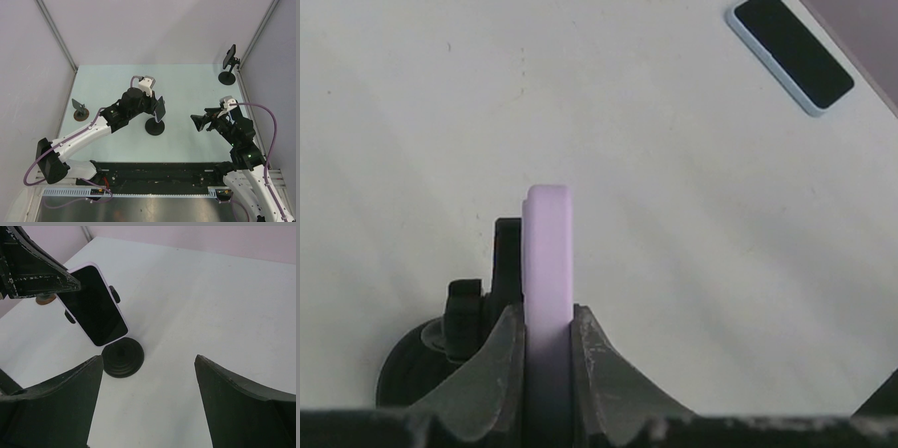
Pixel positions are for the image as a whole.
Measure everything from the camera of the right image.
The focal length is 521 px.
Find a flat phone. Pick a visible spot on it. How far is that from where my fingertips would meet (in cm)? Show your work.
Where the fingertips would meet: pixel (550, 305), depth ≈ 14.9 cm
Flat phone: pixel (789, 51), depth ≈ 55.0 cm
Forward = object depth - fingertip depth = 55.0 - 14.9 = 40.1 cm
Right of the fingertips ≈ 25.0 cm
Down from the fingertips ≈ -22.3 cm
Distance = sqrt(forward^2 + right^2 + down^2) = sqrt(40.1^2 + 25.0^2 + (-22.3)^2) = 52.3 cm
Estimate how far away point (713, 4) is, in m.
0.56
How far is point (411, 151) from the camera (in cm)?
42.6
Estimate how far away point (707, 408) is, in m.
0.41
